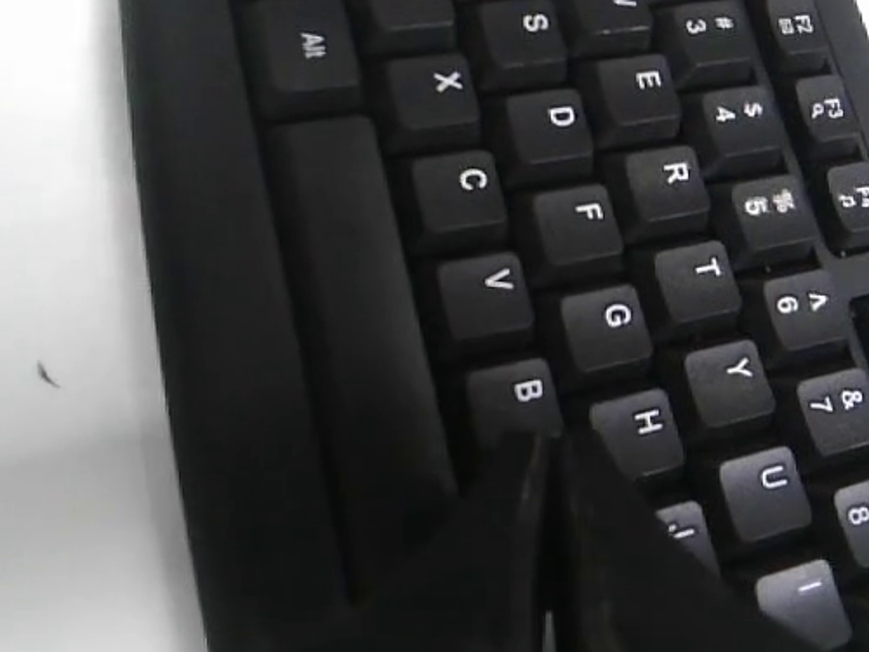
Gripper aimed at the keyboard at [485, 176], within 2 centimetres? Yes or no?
no

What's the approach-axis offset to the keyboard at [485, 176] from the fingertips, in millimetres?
47 millimetres ahead.

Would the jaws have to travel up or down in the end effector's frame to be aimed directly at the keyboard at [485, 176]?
Go up.

